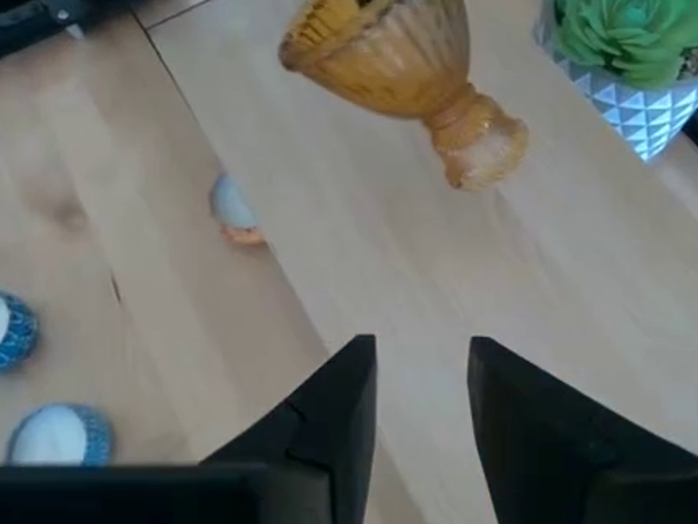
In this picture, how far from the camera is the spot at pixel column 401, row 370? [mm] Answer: Around 250 mm
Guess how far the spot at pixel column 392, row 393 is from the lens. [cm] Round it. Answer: Around 25 cm
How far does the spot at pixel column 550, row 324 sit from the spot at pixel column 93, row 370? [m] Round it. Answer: Around 0.34 m
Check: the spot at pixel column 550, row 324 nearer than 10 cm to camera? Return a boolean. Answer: False
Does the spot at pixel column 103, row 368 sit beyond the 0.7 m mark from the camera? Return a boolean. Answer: False
